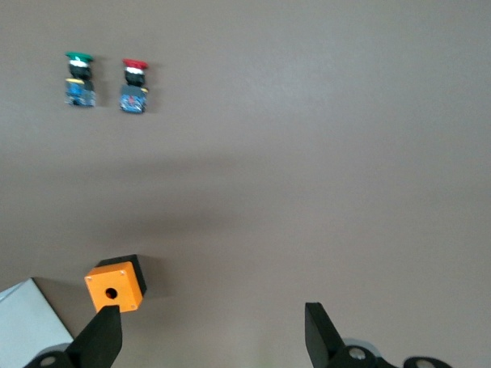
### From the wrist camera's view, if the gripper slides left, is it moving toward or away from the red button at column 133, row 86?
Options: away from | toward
toward

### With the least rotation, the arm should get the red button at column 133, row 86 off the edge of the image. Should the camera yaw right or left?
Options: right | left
right

